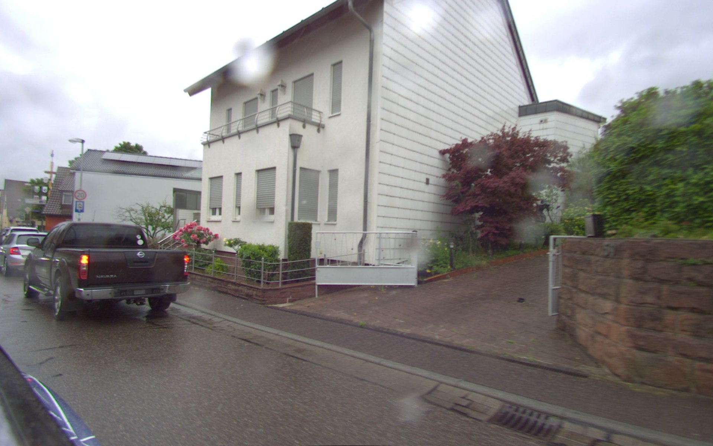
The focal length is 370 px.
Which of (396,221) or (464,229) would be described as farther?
(464,229)

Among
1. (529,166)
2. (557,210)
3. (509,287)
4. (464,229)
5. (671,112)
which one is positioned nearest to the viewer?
(671,112)

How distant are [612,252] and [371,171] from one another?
7.40 metres

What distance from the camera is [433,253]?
9704 millimetres

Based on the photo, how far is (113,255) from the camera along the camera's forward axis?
6064 mm

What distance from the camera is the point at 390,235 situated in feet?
31.0

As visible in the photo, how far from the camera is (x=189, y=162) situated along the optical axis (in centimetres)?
3210

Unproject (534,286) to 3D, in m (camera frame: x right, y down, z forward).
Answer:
(3.80, 1.31, 7.68)

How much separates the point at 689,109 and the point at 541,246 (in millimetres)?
7062

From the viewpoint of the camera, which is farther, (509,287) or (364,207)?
(364,207)

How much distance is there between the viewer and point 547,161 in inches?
413

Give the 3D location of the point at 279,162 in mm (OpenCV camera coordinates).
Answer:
(-1934, -1560, 10062)

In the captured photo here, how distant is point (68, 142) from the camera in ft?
66.1

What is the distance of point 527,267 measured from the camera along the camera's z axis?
9547 millimetres

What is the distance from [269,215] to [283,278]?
1.88m

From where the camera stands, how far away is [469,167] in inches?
404

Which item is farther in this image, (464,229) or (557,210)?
(557,210)

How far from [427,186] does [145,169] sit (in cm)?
2475

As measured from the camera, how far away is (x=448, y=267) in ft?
30.7

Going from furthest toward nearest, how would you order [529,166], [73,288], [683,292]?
1. [529,166]
2. [73,288]
3. [683,292]

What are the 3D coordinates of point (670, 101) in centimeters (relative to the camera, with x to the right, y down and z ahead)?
(428, -157, 496)

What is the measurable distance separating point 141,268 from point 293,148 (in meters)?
4.93

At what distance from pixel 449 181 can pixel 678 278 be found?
7865mm
